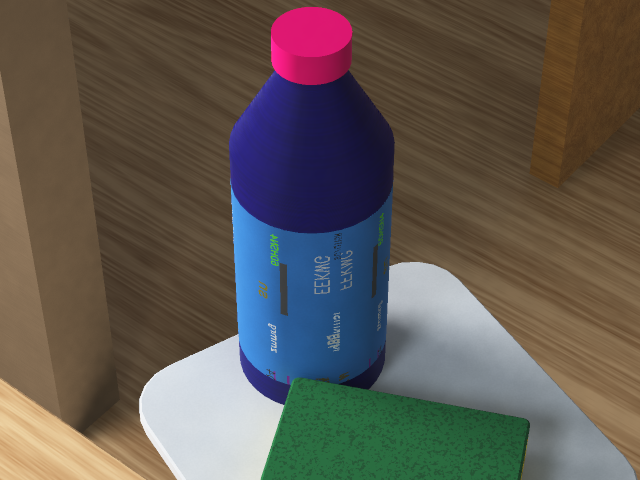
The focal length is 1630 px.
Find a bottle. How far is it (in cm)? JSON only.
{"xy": [311, 214], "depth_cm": 62.0}
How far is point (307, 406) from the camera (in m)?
0.673
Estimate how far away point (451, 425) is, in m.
0.666
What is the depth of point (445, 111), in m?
2.452
